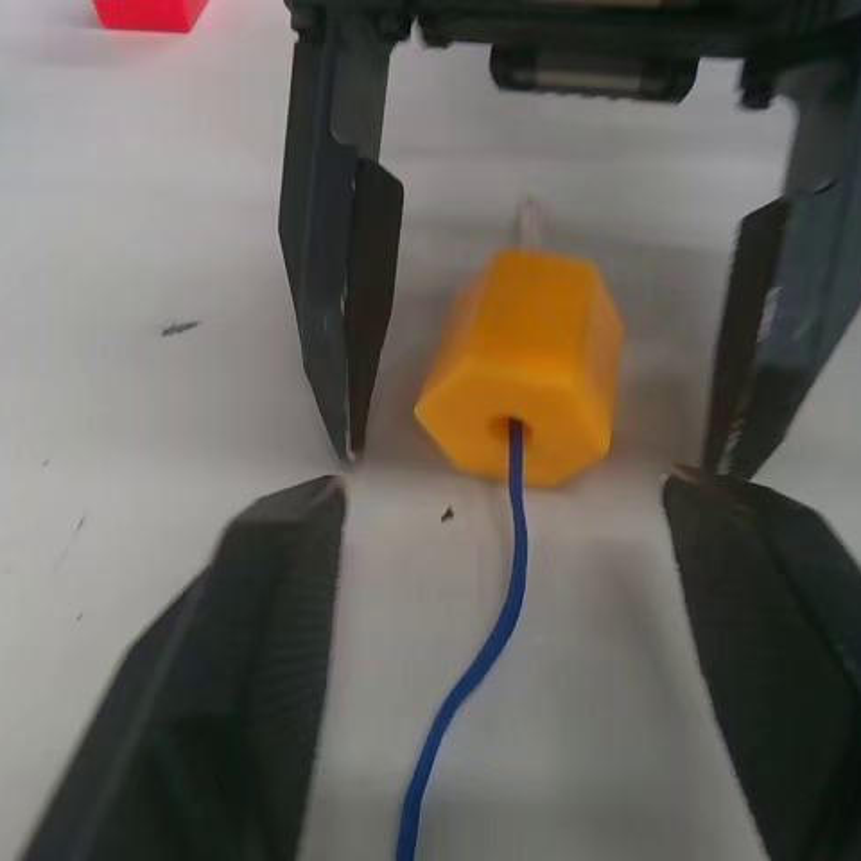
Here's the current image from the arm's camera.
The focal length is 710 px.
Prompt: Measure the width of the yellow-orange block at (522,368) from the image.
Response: Approx. 2.9 cm

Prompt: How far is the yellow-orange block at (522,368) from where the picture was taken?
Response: Approx. 10.2 cm

